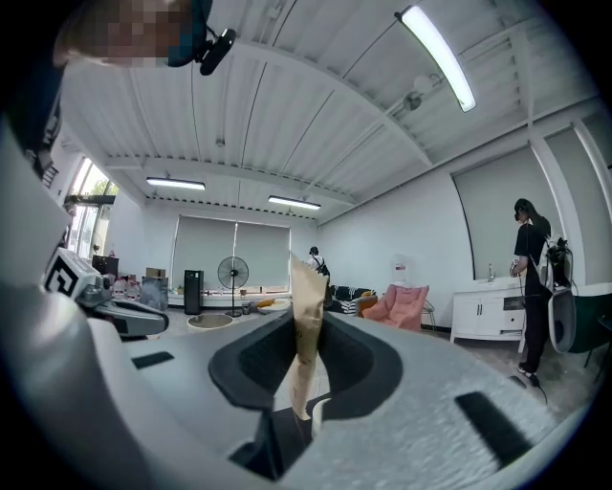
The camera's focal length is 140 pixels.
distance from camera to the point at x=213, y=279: 3.59 m
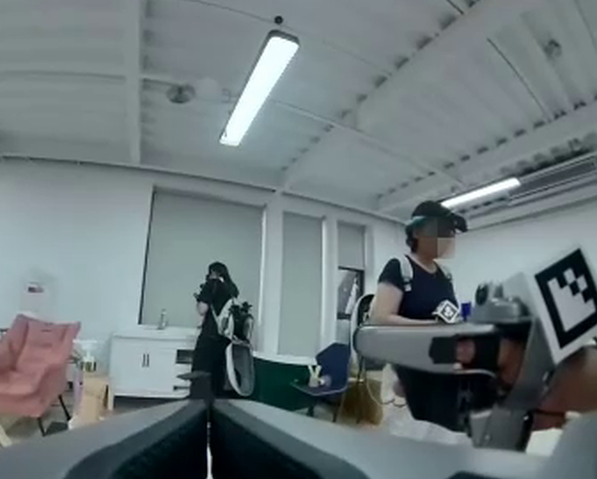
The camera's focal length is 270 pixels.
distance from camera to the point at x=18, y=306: 1.78 m
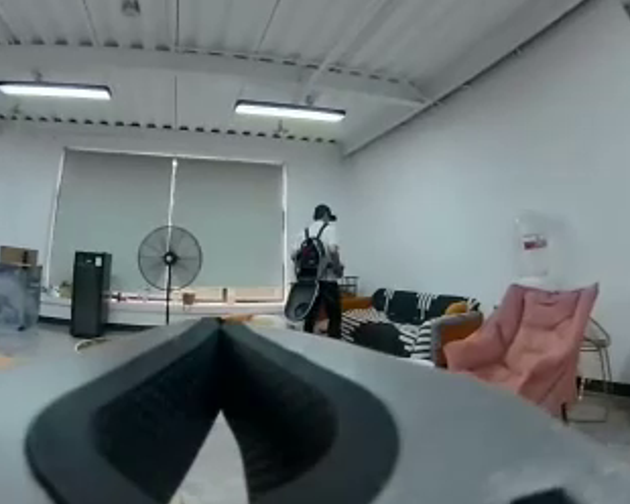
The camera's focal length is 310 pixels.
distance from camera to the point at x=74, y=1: 1.23 m
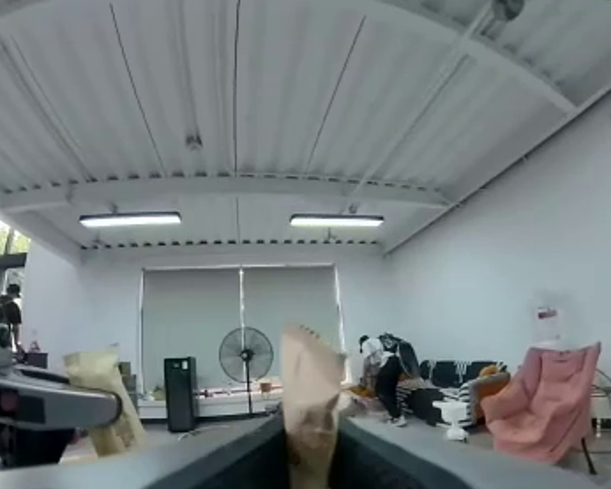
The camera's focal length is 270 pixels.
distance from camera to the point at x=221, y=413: 3.51 m
